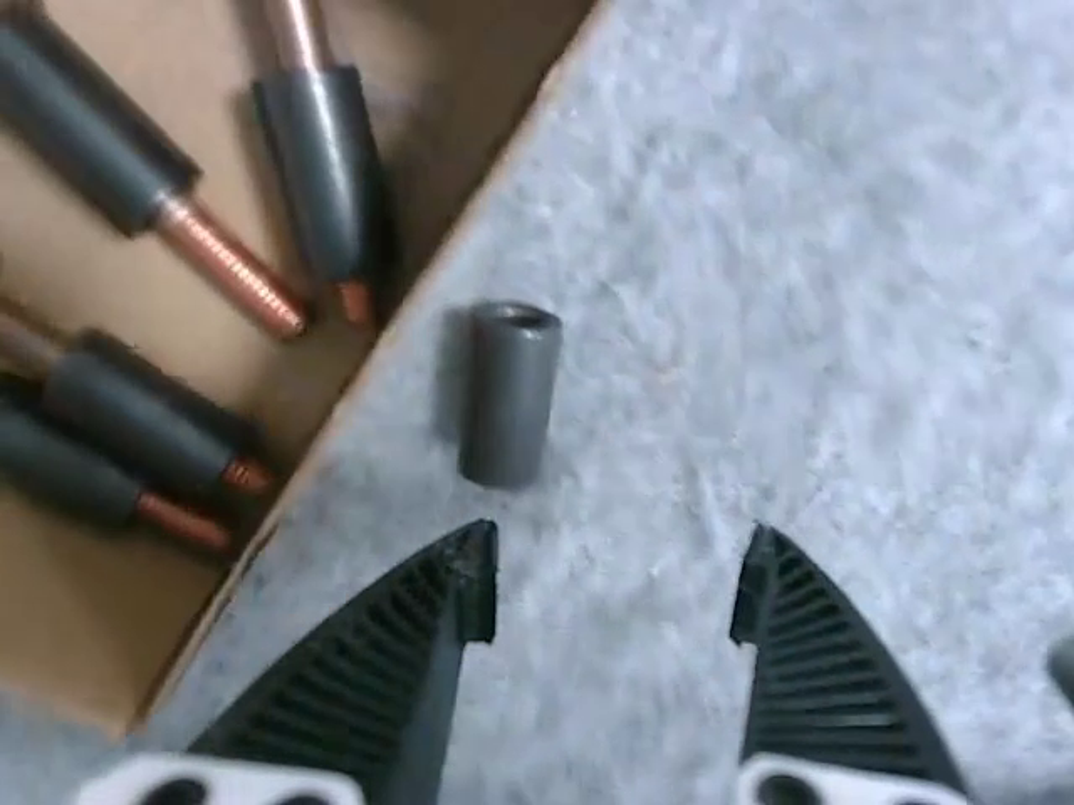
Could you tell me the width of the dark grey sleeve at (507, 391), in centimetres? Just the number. 1.8
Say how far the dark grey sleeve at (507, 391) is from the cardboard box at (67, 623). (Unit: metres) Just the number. 0.093
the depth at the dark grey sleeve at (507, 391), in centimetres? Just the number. 15.2
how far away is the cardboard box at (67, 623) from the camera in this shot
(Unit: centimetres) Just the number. 14.2
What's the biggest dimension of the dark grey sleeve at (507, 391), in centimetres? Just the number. 3.9
